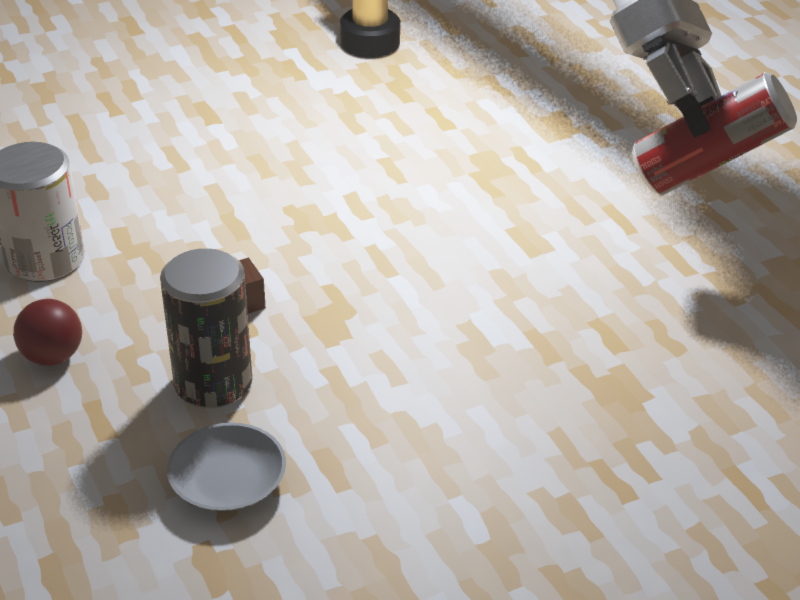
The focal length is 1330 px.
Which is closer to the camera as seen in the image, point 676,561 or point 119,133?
point 676,561

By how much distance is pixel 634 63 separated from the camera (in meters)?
1.551

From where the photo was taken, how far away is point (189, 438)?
3.455 ft

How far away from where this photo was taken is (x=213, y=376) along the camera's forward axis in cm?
107.8

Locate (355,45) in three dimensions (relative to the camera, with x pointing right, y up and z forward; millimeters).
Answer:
(-51, 294, 1540)

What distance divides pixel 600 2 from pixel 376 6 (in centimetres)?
31.4

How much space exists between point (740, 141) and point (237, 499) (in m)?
0.511

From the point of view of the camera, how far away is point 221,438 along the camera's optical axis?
106.4cm

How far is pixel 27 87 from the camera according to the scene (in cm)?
149.0

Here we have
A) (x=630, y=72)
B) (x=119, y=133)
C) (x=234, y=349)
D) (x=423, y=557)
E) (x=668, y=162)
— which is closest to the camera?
(x=423, y=557)

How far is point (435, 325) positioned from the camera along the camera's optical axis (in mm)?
1189

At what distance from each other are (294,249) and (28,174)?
0.836 feet

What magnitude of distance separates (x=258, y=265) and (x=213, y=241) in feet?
0.192

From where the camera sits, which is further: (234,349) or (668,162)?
(668,162)

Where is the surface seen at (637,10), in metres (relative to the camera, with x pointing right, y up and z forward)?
(0.199, 0.243, 1.120)

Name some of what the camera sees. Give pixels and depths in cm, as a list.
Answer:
- ball [47, 332]: 110.4 cm

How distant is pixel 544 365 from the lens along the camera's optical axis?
1.151m

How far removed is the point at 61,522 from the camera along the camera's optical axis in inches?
39.71
